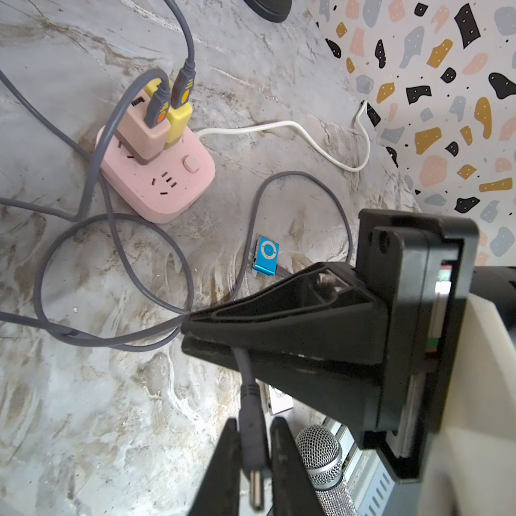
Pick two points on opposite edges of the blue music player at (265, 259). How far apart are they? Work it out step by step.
Physical size ≈ 4.1 cm
Endpoints: (263, 273), (269, 239)
Size in pixels = sqrt((269 - 263)^2 + (273 - 239)^2) = 35 px
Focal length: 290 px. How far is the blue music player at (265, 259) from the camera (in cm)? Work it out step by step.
Distance = focal length * physical size / size in pixels = 290 * 4.1 / 35 = 34.0 cm
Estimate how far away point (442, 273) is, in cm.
9.7
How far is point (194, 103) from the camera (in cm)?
36.2
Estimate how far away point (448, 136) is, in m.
0.55
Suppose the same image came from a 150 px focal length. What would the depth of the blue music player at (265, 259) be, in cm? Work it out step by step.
Distance = focal length * physical size / size in pixels = 150 * 4.1 / 35 = 17.6 cm
